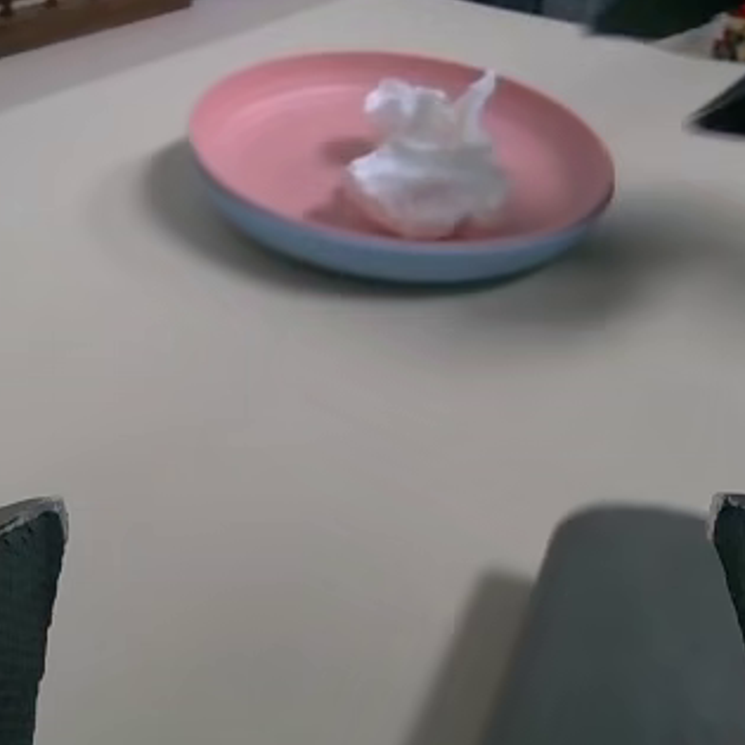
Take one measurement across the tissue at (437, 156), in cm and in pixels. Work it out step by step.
Actual size ≈ 6.3 cm
Opposite edges: (354, 161), (496, 154)
Size in the image = √((496 − 354)² + (161 − 154)²) = 142 px
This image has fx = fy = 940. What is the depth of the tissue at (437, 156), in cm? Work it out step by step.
Distance = focal length × actual size ÷ size in the image = 940 × 6.3 ÷ 142 = 41.7 cm
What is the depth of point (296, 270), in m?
0.381
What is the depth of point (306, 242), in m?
0.362
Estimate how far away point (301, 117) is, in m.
0.483
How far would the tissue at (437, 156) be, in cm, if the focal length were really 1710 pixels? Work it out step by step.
Distance = focal length × actual size ÷ size in the image = 1710 × 6.3 ÷ 142 = 75.9 cm
